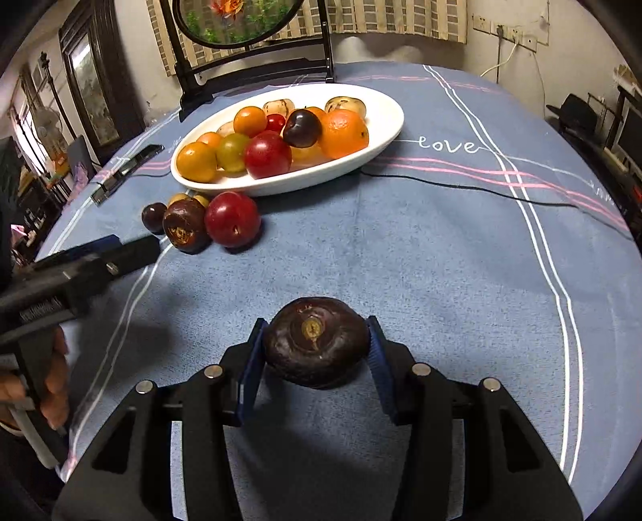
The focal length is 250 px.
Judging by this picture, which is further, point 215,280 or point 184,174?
point 184,174

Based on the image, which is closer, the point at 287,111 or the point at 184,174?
the point at 184,174

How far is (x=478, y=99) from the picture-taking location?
0.921ft

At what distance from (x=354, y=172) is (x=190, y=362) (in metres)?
0.186

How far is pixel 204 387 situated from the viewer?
0.212ft

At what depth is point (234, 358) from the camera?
84 millimetres

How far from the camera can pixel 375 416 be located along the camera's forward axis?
0.094m

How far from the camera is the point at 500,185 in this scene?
16.5 cm

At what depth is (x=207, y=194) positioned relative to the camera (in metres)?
0.185

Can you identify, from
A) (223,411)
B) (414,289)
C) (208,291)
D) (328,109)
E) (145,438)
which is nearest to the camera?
(145,438)

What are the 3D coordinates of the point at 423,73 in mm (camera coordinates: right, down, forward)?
(223, -397, 374)

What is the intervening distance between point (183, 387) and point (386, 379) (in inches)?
2.80

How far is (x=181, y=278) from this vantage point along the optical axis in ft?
0.525

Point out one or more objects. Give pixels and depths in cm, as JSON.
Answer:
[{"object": "dark fruit", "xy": [317, 347], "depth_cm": 9.9}, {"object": "plate", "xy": [385, 108], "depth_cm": 22.8}, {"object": "blue-clothed worktop", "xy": [421, 249], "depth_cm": 14.5}]

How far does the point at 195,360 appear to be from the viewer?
12.2 cm

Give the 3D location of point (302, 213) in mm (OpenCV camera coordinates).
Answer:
(-11, -35, 179)

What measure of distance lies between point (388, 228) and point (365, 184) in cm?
4.9

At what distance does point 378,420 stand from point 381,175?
17.6cm
